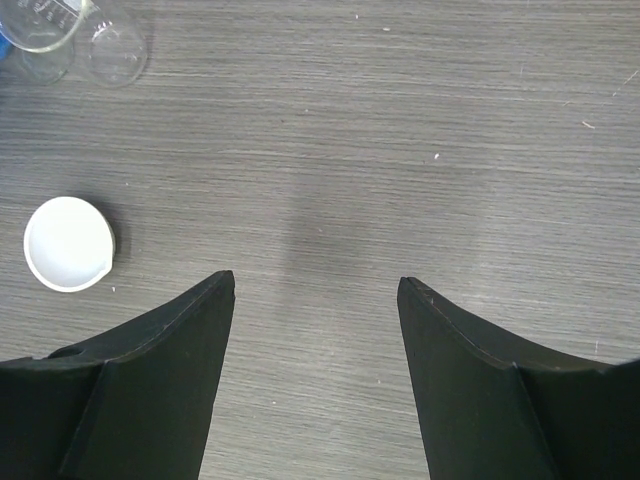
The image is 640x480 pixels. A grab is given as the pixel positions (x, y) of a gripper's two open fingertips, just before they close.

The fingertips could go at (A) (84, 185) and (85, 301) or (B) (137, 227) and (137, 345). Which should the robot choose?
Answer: A

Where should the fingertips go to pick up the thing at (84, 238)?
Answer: [[81, 183], [91, 302]]

